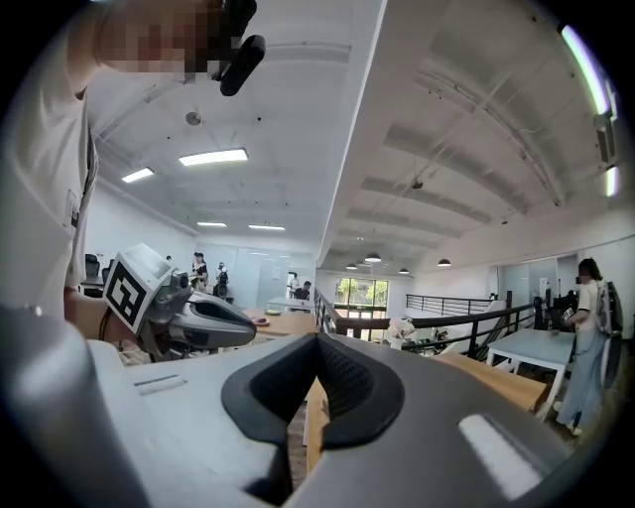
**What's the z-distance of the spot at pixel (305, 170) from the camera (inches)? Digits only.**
122.8

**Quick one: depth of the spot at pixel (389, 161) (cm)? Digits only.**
255.1

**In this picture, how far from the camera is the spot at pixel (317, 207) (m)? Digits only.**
4.831

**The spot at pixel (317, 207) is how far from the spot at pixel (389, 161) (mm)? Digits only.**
2725

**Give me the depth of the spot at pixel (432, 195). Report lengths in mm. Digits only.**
3389

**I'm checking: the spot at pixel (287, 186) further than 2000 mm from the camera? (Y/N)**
Y

